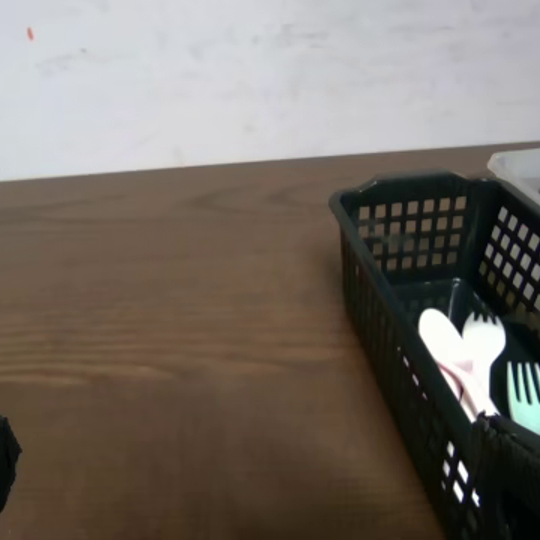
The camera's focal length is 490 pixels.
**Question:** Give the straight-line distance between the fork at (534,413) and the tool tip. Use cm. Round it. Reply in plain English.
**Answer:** roughly 25 cm

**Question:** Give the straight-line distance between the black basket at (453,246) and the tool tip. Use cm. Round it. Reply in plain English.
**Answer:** roughly 33 cm

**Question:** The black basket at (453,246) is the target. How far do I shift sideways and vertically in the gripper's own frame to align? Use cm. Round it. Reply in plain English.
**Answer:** You'd move 17 cm right and 8 cm down.

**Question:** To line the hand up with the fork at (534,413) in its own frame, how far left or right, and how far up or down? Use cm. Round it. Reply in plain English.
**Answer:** Go 17 cm right and 12 cm down.

